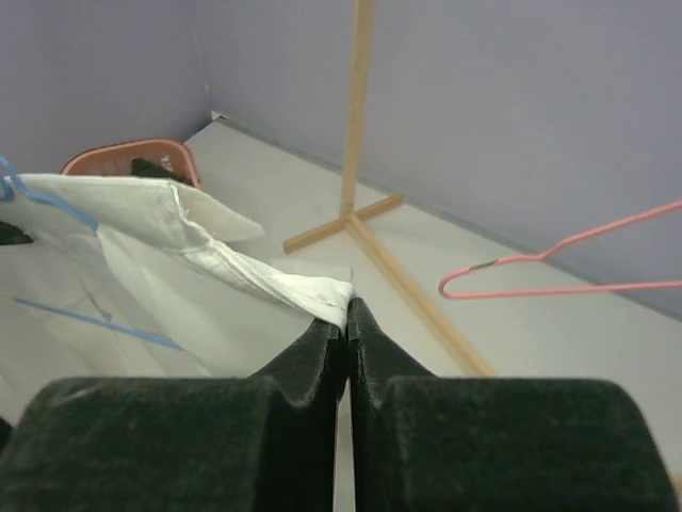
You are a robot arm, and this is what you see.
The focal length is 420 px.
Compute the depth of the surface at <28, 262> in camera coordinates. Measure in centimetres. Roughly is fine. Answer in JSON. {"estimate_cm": 34}
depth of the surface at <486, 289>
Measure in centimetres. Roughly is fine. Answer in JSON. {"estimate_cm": 77}
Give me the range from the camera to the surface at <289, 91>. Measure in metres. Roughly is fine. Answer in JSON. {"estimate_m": 0.90}
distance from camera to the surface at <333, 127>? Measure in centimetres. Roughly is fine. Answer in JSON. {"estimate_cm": 91}
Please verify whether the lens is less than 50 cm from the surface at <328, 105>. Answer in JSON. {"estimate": false}
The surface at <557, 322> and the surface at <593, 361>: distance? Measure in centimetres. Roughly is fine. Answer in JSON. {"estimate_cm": 8}
